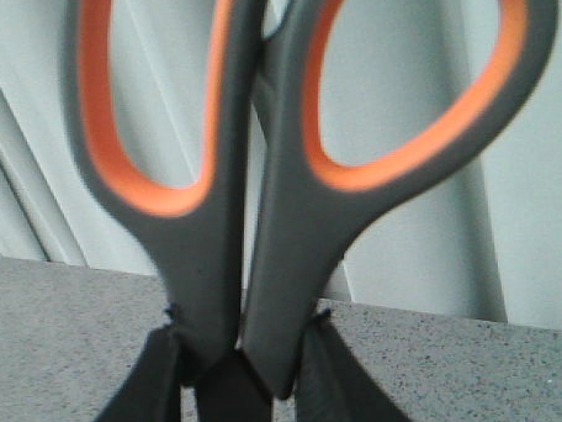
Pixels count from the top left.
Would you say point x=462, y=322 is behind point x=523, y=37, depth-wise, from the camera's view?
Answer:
Yes
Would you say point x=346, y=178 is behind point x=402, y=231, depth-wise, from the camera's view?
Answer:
No
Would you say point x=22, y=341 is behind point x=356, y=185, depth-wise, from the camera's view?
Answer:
Yes
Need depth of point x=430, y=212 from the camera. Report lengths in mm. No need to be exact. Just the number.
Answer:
438
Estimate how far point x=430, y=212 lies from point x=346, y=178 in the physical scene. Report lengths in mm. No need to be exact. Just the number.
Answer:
348
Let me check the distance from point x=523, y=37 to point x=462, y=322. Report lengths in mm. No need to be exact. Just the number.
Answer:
382
